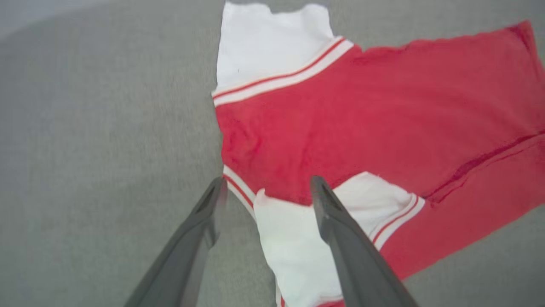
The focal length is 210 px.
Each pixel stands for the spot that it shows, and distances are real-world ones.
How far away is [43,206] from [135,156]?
4.02 inches

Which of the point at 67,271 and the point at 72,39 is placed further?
the point at 72,39

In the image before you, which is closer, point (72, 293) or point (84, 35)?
point (72, 293)

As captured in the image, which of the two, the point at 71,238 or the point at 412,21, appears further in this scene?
the point at 412,21

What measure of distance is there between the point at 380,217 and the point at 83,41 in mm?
404

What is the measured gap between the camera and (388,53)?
238 millimetres

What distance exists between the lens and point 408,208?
19.4cm

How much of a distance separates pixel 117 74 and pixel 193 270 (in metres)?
0.26

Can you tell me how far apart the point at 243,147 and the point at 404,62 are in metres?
0.21

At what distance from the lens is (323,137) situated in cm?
21.1

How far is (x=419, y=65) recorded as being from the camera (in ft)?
0.77

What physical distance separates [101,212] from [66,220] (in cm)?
3.5

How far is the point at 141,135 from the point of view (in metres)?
0.21

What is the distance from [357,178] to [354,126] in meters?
0.05

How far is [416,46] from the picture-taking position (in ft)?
0.80

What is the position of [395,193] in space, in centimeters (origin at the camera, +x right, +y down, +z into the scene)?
(11.7, 4.4, 19.5)

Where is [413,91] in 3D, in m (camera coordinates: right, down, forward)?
(0.156, -0.061, 0.226)

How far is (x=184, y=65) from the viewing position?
237 millimetres

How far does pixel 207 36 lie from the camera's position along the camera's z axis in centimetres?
25.1

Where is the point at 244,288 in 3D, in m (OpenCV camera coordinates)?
(-0.024, 0.126, 0.183)

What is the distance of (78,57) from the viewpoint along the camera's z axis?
248mm
